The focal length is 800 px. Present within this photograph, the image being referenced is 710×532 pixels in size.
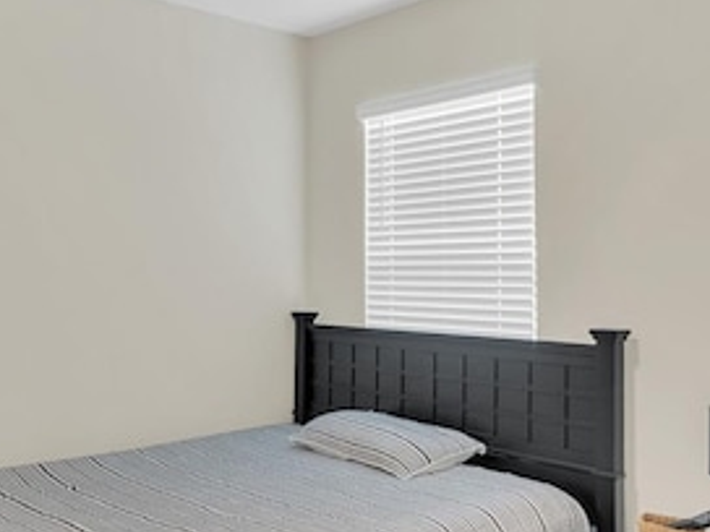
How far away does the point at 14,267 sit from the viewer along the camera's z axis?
3047 millimetres

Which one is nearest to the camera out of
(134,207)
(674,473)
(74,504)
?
(74,504)

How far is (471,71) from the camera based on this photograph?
140 inches

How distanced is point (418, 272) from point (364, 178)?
1.90 ft

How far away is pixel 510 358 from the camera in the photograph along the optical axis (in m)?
3.28

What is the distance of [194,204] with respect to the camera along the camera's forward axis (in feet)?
12.2

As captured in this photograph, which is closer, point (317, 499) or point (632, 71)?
point (317, 499)

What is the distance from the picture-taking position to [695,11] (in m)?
2.96

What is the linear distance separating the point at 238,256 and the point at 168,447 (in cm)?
104

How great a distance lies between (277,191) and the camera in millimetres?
4116

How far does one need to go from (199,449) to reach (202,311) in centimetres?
72

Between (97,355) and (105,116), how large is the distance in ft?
3.35

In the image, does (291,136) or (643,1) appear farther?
(291,136)

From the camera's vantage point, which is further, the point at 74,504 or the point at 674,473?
the point at 674,473

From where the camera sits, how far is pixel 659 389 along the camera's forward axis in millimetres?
2946

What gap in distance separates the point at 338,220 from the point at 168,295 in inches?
38.6

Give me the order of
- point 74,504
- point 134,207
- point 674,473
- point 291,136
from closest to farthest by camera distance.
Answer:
point 74,504
point 674,473
point 134,207
point 291,136

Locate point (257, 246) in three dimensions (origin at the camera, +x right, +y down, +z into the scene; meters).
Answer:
(-0.50, -0.09, 3.99)

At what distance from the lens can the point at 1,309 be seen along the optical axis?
2.99 meters

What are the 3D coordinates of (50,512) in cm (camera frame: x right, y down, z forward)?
(-95, 77, 233)

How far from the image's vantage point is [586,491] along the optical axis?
299cm

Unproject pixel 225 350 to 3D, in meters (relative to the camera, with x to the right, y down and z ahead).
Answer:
(-0.64, 0.41, 3.81)

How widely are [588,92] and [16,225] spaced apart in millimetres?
2235
